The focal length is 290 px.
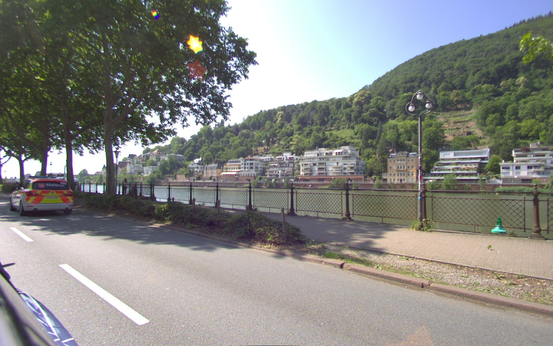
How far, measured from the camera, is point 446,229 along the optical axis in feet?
26.8

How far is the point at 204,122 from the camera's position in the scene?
2371 centimetres

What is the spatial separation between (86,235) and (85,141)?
3891cm

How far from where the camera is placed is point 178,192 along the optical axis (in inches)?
701

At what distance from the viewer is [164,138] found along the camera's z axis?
1150 inches

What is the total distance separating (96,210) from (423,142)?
1530cm

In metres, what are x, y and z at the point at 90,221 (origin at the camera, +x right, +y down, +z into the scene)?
(-7.03, 1.86, 11.15)

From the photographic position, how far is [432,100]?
8052mm

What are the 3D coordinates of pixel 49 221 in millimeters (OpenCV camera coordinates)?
(-8385, 1796, 10797)

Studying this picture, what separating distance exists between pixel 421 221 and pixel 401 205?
890 mm

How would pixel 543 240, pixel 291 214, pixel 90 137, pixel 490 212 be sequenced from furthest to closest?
pixel 90 137 > pixel 291 214 > pixel 490 212 > pixel 543 240

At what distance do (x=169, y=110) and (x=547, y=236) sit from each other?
25.7 m

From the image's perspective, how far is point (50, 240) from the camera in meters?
7.13

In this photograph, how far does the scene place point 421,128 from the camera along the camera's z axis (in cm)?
813

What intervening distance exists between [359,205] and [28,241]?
9.38 m

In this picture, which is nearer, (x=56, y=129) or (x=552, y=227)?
(x=552, y=227)

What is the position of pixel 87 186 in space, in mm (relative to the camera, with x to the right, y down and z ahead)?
(-22344, 1705, 34684)

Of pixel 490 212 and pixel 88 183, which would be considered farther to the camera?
pixel 88 183

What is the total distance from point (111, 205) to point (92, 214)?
33.6 inches

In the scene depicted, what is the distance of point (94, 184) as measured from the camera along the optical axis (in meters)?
33.1

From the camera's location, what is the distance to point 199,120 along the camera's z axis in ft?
78.8

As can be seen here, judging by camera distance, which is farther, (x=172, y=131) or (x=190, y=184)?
(x=172, y=131)

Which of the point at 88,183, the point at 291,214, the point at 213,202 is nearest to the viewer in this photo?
the point at 291,214
